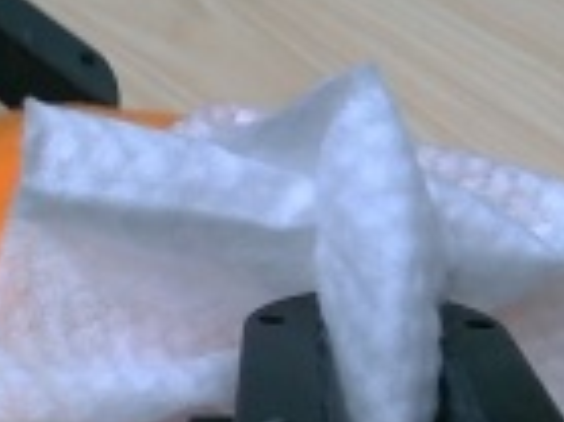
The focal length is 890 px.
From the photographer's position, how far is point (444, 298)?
10.3 centimetres

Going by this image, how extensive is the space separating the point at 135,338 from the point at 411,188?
3.8 centimetres

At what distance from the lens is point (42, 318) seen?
10.4 cm

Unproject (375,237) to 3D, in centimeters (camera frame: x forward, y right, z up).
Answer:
(9.1, 1.0, -0.3)

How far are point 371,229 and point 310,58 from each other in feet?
0.73

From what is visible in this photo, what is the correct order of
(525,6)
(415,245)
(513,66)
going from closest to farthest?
(415,245), (513,66), (525,6)

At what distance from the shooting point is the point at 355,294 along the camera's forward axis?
9.0 cm

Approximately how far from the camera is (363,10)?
325mm

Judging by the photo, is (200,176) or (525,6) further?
(525,6)

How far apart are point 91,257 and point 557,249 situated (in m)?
0.06

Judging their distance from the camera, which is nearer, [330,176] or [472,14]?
[330,176]

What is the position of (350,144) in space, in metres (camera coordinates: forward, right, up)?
(0.095, 0.007, 0.007)

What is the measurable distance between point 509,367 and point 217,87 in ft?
0.76

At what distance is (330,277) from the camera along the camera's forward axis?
95mm

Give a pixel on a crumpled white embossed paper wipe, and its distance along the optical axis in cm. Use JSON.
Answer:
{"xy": [314, 225], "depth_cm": 9.9}

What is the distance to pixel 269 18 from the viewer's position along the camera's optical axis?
32.8 cm

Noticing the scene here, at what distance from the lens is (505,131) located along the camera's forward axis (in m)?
0.27

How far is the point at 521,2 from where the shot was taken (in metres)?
0.32
